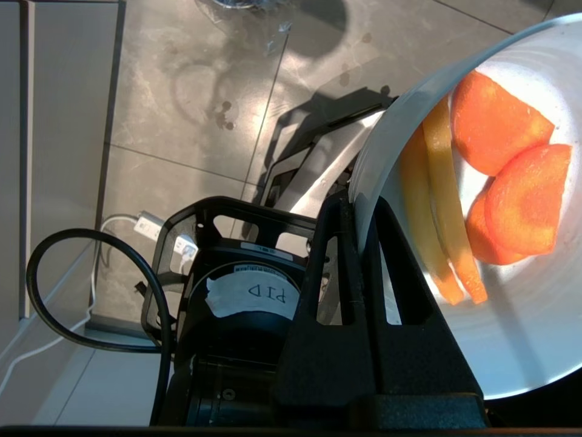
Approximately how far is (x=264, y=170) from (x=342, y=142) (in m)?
0.337

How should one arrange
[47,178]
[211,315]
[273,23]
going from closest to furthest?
[211,315] < [47,178] < [273,23]

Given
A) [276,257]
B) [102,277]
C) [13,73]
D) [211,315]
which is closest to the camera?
[211,315]

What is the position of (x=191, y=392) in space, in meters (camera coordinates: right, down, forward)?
(-0.052, 0.093, 0.213)

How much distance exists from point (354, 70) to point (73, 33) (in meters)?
0.617

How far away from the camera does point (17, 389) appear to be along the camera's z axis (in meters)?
0.874

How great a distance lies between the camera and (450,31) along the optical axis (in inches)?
37.76

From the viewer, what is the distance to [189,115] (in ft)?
3.476

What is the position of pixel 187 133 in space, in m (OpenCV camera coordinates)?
(-0.275, -0.228, 1.083)

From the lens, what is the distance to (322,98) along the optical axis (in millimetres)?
1037

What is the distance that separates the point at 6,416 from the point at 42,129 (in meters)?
0.607

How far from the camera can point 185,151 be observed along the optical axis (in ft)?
3.636

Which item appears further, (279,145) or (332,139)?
(279,145)

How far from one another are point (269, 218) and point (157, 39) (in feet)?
2.777

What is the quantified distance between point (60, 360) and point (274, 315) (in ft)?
3.649

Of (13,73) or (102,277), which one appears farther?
(102,277)

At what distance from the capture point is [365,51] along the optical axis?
3.228 feet

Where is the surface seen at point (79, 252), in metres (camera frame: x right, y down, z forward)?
(-0.544, 0.089, 1.060)

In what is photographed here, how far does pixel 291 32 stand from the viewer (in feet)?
3.163

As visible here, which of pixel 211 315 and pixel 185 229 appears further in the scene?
pixel 185 229

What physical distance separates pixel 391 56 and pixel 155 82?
598mm

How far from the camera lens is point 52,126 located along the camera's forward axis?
2.378 ft

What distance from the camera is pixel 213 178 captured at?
1.148m
